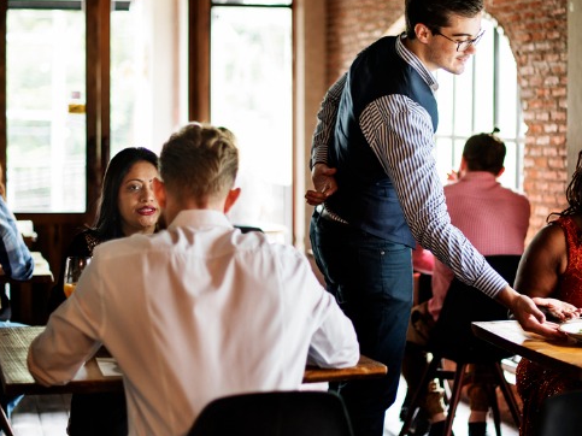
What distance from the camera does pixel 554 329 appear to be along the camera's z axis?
135 inches

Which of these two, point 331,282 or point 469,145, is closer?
point 331,282

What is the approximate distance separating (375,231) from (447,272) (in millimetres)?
1907

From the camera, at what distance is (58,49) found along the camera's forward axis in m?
9.90

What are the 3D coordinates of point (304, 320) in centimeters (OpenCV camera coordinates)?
(3, 22, 254)

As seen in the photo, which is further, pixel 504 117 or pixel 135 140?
pixel 135 140

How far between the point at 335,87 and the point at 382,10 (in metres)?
4.96

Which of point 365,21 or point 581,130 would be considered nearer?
point 581,130

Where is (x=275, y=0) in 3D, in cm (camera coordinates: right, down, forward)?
(-14, -190, 1030)

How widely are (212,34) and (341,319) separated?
25.0 ft

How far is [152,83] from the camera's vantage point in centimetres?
1025

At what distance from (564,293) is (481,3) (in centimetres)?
104

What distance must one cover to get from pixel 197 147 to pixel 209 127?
95 millimetres

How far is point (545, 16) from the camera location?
680cm

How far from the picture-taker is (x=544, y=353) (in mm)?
3260

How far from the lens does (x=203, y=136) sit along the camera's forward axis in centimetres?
259

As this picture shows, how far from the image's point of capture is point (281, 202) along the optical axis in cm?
1060

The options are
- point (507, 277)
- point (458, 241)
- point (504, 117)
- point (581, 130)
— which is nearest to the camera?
point (458, 241)

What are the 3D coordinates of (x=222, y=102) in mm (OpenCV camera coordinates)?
(-597, -1003, 10337)

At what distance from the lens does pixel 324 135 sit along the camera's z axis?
14.0 feet

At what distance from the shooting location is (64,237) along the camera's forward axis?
9939 mm

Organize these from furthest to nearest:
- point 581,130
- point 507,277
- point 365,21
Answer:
point 365,21 > point 581,130 > point 507,277

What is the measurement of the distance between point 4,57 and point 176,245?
777 centimetres
